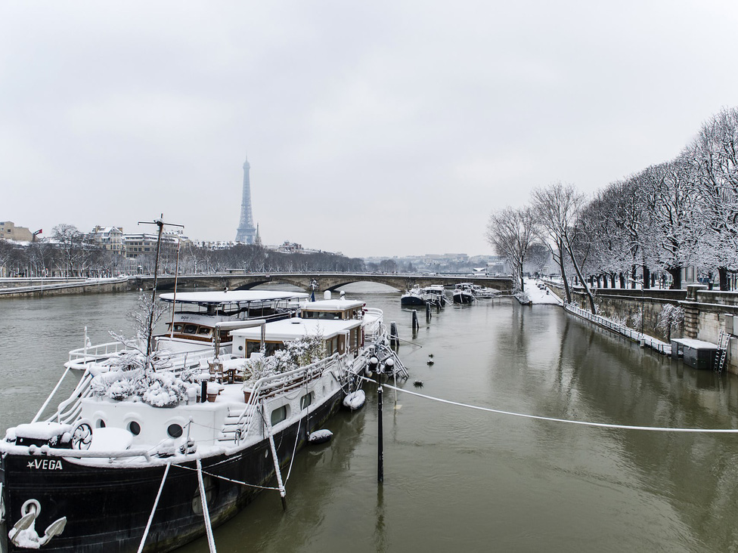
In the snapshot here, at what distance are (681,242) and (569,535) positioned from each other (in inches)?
1408

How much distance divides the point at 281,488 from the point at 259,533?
3.48ft

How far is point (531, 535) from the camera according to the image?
10.6 metres

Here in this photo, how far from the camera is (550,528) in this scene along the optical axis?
35.4 ft

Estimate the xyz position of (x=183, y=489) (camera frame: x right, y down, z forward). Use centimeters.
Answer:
(-390, 449, 970)

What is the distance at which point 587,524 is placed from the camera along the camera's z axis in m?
10.9

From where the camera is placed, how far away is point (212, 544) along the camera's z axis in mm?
8671

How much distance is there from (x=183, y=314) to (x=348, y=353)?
27.2 ft

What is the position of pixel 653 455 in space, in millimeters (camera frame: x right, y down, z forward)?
(9483, 5964, 14708)

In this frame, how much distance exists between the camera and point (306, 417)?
15.2m

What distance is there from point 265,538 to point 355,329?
12756 mm

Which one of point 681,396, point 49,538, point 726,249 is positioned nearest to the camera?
point 49,538

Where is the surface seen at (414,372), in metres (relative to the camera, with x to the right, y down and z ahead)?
(2.74, 5.71, 26.88)

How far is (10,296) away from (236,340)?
77.2m

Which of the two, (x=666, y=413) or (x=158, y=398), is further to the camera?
(x=666, y=413)

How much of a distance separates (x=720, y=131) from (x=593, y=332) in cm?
1953

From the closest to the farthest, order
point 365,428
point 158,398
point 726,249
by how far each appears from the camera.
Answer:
1. point 158,398
2. point 365,428
3. point 726,249

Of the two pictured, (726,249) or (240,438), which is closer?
(240,438)

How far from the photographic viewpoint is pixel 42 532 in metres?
8.49

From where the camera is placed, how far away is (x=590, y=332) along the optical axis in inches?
1676

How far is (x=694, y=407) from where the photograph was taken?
773 inches

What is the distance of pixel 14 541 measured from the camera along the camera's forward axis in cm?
831

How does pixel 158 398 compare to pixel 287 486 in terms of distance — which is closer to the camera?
pixel 158 398
